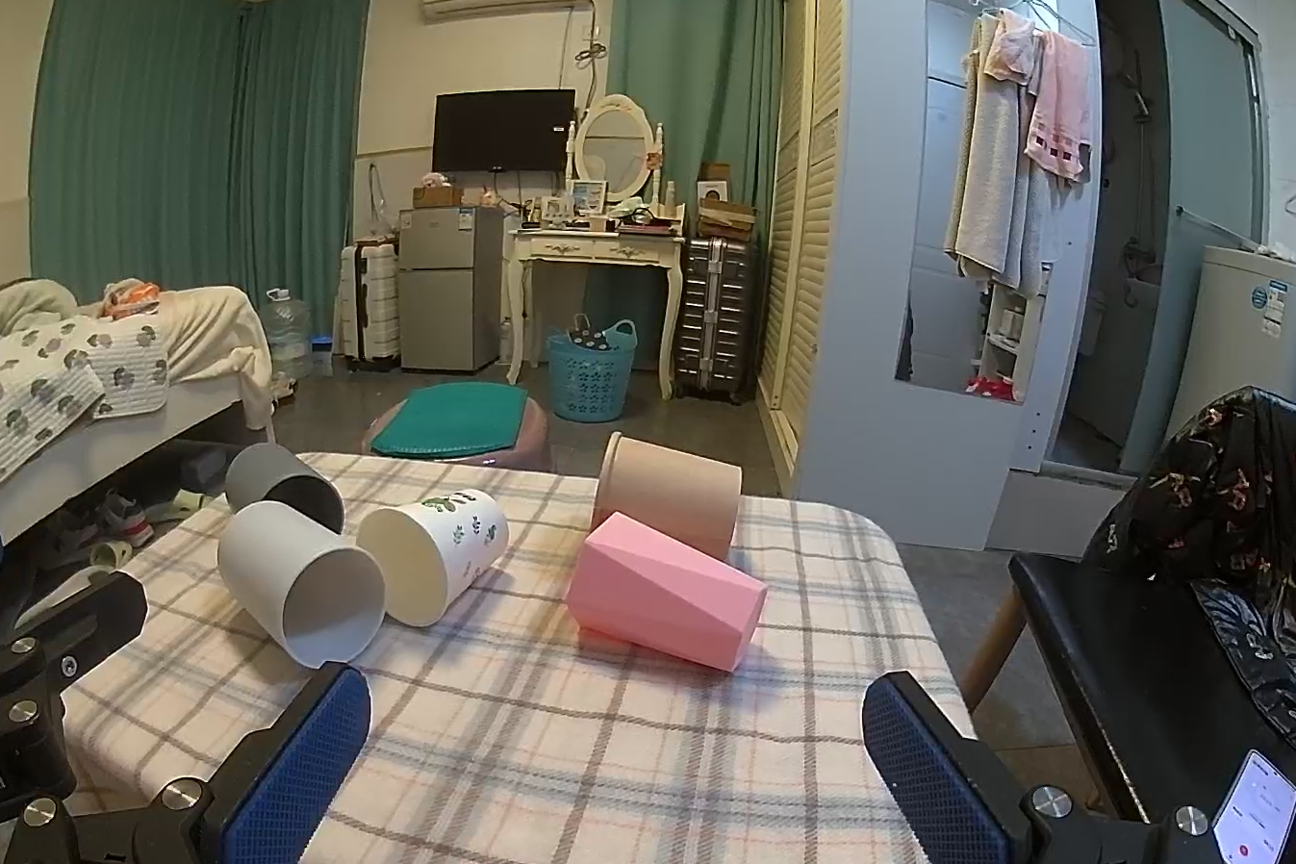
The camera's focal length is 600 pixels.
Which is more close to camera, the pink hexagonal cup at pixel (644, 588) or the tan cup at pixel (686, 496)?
The pink hexagonal cup
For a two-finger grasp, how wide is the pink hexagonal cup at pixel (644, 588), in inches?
Approximately 2.3 inches
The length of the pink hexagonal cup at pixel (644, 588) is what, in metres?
Approximately 0.099 metres
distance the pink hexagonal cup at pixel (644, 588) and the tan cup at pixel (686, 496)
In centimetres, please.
Approximately 8.2 centimetres
